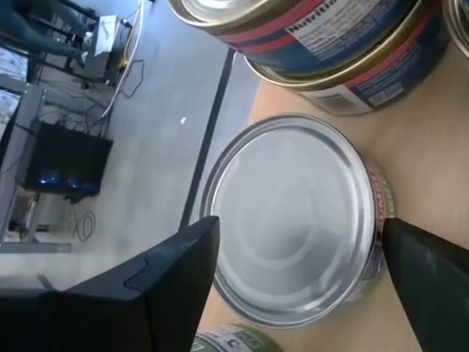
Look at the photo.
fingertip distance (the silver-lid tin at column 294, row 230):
0.4 centimeters
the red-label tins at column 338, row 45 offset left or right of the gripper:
right 1.0 centimeters
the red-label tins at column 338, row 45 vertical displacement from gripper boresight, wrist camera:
up 6.1 centimeters
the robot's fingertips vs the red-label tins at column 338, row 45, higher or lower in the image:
lower
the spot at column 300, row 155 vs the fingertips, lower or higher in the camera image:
higher
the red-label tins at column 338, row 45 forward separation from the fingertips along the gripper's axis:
1.0 centimeters
